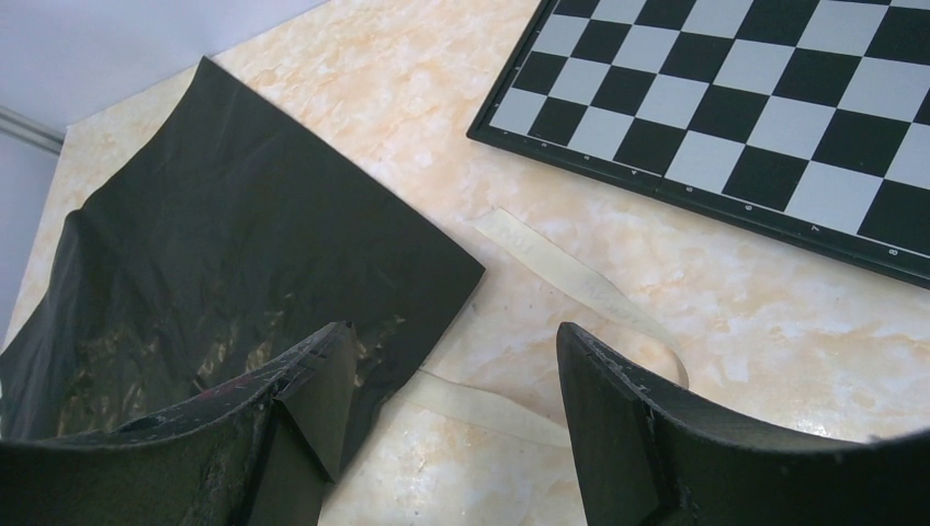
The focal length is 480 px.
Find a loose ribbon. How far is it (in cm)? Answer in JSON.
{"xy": [576, 283], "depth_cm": 33.4}
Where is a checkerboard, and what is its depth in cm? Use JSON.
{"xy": [746, 99], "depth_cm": 30.0}
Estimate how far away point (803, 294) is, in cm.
27.3
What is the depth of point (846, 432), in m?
0.247
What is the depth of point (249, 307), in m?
0.466
